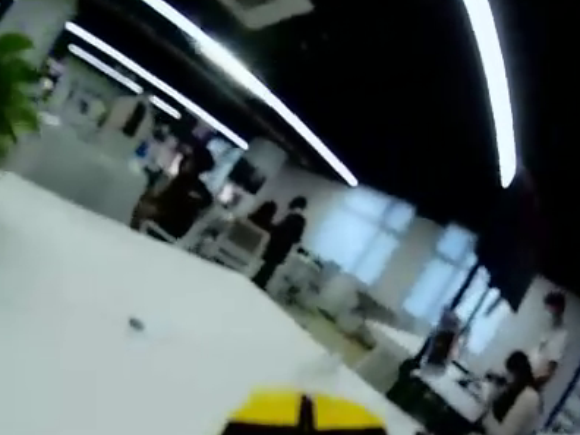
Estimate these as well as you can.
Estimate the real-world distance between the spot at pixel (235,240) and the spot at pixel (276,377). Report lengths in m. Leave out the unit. 2.59
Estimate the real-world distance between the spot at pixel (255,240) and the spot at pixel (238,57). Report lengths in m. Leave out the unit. 2.48
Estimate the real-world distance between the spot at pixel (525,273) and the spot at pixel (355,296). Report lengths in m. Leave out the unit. 3.82
